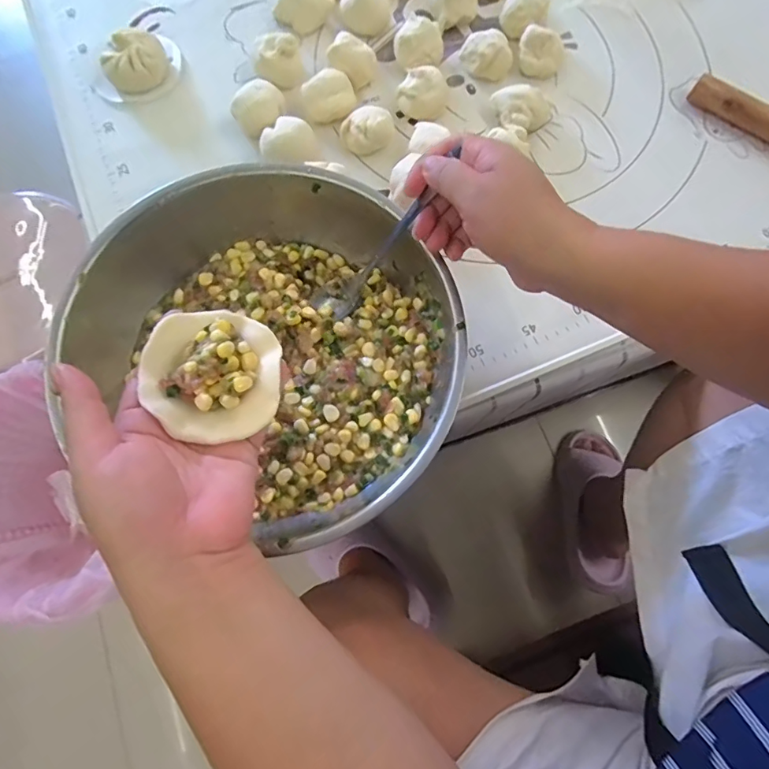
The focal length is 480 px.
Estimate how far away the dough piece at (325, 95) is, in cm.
44.4
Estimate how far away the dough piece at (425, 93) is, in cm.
44.6
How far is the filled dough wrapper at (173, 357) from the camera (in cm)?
27.1
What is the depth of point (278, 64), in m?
0.432
